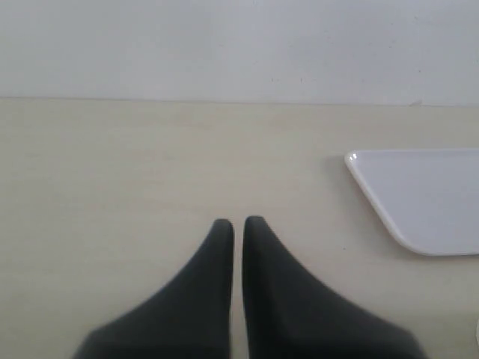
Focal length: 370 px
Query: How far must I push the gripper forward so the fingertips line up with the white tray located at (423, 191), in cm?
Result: Approx. 31.2cm.
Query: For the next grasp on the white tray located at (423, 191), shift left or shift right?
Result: Right, that's it.
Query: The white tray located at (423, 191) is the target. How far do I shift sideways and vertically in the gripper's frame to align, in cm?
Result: Shift 22.4cm to the right and 12.0cm down.
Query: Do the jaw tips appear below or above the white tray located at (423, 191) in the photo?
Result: The jaw tips appear below the white tray located at (423, 191) in the photo.
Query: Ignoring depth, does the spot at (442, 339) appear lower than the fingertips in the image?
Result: Yes.
